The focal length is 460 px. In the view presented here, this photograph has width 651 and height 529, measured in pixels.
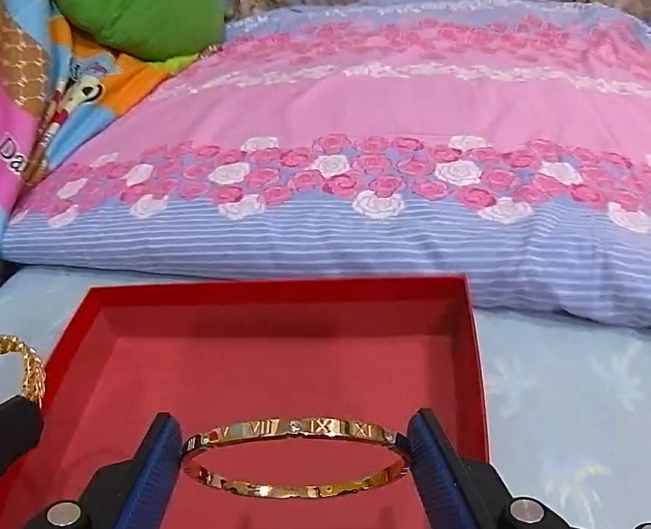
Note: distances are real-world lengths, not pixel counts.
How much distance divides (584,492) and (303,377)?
170 millimetres

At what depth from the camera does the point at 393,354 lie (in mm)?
267

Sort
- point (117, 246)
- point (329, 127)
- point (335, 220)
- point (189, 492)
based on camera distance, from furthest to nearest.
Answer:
point (329, 127)
point (117, 246)
point (335, 220)
point (189, 492)

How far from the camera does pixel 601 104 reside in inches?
17.45

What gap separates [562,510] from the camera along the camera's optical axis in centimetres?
17.8

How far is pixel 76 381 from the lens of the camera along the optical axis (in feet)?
0.847

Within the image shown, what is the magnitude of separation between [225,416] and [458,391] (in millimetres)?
131

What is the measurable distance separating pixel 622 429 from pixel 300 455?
0.178 metres

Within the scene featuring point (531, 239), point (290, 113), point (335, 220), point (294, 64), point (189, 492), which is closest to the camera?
point (189, 492)

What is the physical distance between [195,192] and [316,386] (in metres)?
0.209

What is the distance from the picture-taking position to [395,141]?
0.405 meters

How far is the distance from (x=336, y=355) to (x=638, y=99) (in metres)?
0.505

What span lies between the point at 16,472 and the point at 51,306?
0.197m

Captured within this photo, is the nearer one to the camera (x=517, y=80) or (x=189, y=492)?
(x=189, y=492)

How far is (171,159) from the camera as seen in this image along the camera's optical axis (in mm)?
440

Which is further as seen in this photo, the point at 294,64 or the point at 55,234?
the point at 294,64

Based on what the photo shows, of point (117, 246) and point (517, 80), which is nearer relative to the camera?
point (117, 246)

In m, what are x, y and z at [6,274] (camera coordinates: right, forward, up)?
(-0.347, 0.421, -0.004)

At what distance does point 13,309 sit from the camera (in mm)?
364

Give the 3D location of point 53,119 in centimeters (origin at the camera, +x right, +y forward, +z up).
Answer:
(-35.3, 51.8, 20.1)

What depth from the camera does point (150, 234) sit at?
351mm

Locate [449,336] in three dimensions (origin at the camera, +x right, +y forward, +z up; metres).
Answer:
(0.075, 0.269, -0.042)

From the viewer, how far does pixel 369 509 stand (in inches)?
7.79
